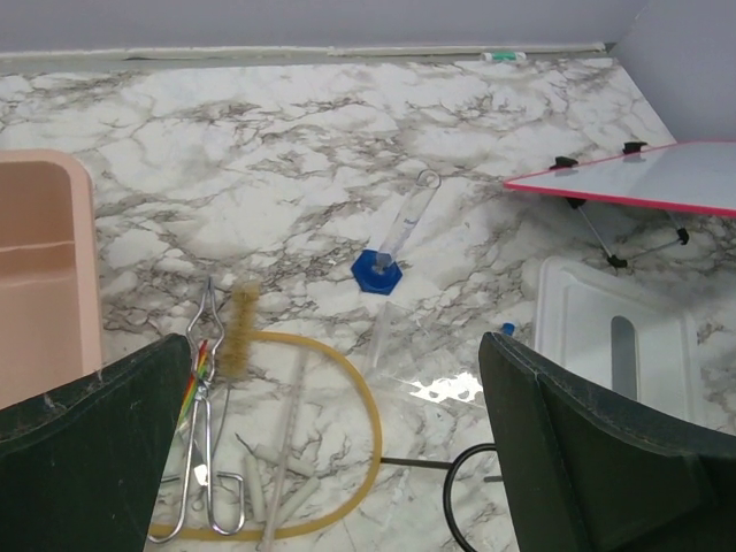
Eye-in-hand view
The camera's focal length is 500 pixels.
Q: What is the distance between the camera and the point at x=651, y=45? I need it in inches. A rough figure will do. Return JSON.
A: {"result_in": 34}
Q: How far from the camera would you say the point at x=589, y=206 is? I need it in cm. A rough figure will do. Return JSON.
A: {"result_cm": 69}
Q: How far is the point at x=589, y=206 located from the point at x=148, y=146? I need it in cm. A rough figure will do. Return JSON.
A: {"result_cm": 57}
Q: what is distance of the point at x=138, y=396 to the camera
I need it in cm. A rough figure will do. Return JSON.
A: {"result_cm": 11}
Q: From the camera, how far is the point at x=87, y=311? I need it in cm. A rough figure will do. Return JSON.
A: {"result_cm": 31}
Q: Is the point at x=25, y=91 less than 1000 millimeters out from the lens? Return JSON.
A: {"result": true}
